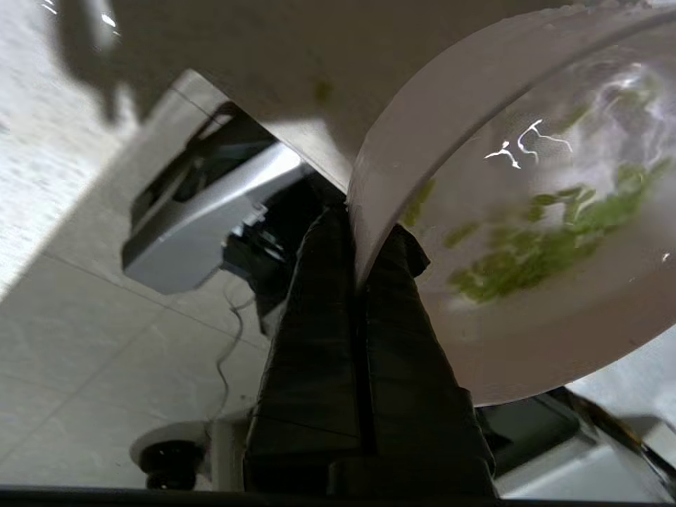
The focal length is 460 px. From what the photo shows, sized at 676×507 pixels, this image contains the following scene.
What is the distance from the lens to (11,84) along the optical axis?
6.08 inches

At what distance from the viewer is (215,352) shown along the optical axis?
183.8cm

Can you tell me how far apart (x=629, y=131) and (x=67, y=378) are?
82.18 inches

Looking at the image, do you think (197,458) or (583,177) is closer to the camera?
(583,177)

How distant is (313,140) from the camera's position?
0.210 meters

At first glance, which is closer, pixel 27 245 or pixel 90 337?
pixel 27 245

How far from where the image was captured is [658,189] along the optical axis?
0.174m

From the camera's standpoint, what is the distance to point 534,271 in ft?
0.636

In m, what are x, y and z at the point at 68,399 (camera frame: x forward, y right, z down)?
(1.865, -1.150, 0.621)

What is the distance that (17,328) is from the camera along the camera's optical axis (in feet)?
5.169

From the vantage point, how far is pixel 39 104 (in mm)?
162

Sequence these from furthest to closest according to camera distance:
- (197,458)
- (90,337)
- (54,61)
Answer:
1. (197,458)
2. (90,337)
3. (54,61)

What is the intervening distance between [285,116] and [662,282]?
0.538ft

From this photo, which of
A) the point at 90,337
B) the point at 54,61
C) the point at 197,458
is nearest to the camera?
the point at 54,61

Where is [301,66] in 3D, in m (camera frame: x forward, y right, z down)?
(0.186, -0.016, -0.075)

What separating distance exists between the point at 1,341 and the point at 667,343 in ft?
6.381

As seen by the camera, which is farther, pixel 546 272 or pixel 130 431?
pixel 130 431

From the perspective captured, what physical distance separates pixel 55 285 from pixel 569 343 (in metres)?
1.659

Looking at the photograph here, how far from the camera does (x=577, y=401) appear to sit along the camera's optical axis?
408 millimetres

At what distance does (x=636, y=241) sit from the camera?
0.187m

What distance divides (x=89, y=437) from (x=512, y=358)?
2393mm

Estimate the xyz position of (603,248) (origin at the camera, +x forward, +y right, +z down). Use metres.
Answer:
(0.191, 0.104, -0.002)

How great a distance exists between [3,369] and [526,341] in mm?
2078
